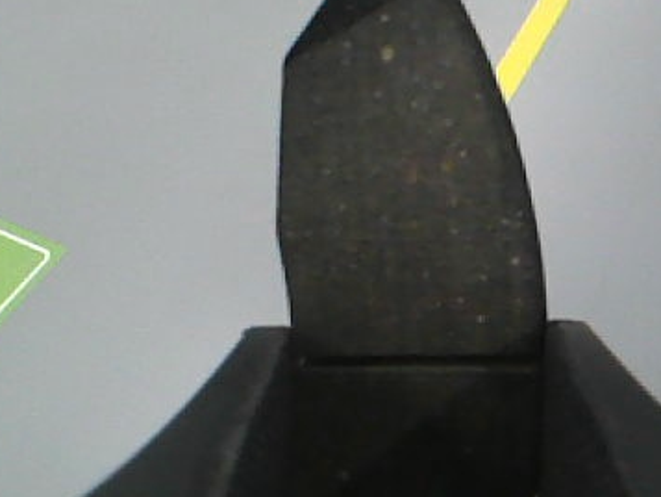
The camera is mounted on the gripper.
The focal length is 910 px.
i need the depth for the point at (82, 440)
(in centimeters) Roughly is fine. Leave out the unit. 125
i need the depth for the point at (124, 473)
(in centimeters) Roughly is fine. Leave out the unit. 9
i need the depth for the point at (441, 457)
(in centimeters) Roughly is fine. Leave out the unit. 13
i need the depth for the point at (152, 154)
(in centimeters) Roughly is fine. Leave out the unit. 156
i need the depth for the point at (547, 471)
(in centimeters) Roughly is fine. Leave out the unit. 12
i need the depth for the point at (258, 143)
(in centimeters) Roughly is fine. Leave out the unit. 155
